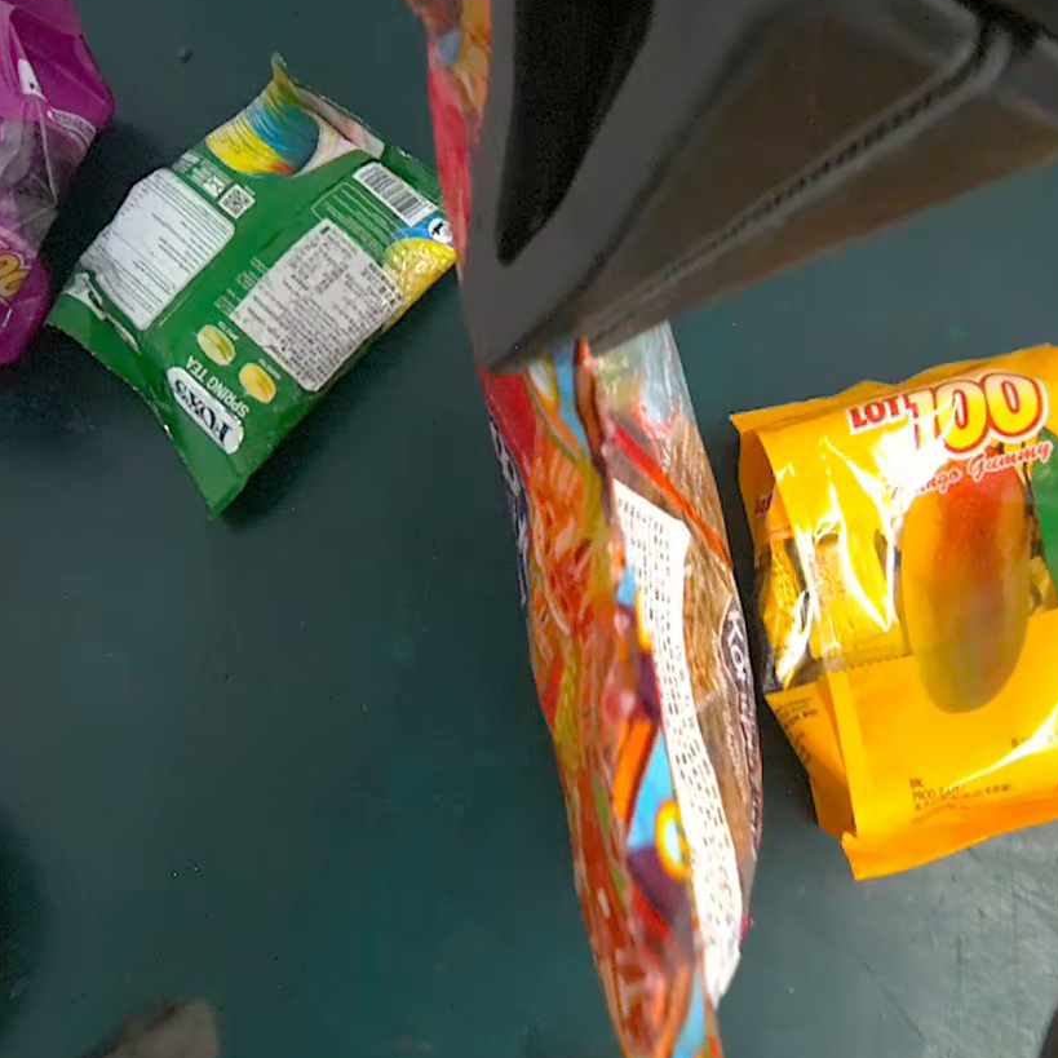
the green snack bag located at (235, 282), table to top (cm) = 3.3
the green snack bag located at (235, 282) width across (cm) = 14.8
